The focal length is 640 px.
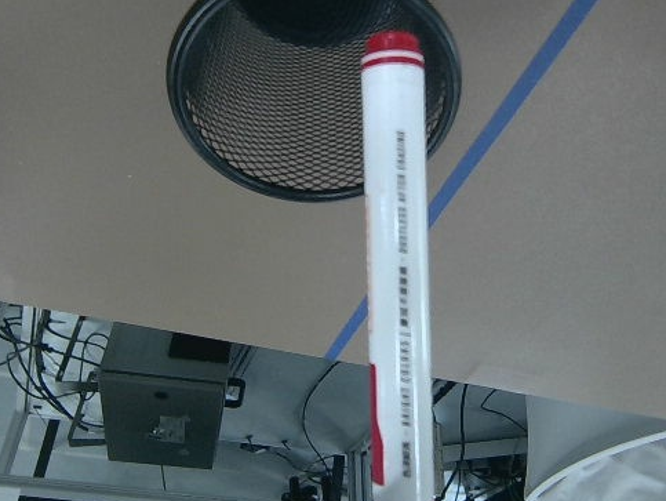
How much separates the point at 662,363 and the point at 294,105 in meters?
0.467

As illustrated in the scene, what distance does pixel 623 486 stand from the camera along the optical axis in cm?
112.6

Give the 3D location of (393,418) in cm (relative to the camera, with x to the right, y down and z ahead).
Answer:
(1.3, 3.7, 14.2)

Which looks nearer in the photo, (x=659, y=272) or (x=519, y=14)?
(x=519, y=14)

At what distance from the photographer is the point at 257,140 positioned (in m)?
0.230

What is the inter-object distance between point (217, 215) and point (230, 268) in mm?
55

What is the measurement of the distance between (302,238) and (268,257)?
0.032 metres

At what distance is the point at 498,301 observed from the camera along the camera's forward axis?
47.7cm

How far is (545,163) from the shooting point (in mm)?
359

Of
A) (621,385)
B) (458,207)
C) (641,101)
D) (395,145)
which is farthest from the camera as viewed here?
(621,385)

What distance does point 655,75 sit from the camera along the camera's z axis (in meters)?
0.311

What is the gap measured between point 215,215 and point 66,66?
0.126 meters

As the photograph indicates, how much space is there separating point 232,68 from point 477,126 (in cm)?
15.6

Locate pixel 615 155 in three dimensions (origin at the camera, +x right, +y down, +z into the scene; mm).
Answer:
(160, -54, 355)

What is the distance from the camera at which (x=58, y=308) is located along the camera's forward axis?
19.01 inches

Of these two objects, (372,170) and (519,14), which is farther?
(519,14)

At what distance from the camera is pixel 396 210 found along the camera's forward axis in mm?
139

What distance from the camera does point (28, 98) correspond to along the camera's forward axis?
32.9cm

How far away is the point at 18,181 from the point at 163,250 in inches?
3.79

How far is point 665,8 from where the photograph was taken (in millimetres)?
282

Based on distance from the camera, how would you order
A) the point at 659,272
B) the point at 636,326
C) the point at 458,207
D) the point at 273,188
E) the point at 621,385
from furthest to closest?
the point at 621,385
the point at 636,326
the point at 659,272
the point at 458,207
the point at 273,188

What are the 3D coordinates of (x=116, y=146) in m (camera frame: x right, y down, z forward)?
(-0.119, -0.057, 0.356)

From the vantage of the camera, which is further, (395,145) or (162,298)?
(162,298)
